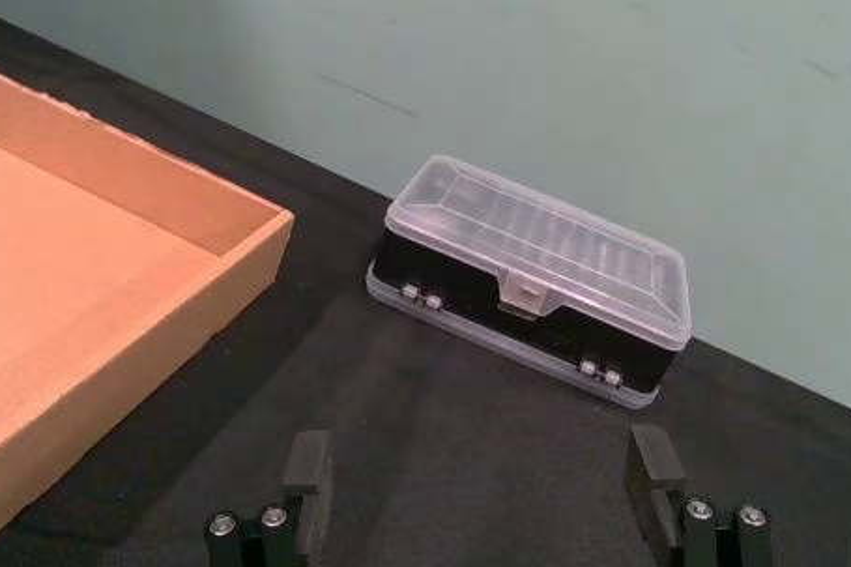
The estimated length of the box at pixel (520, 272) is 6 inches.
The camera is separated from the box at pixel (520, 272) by 14 inches.
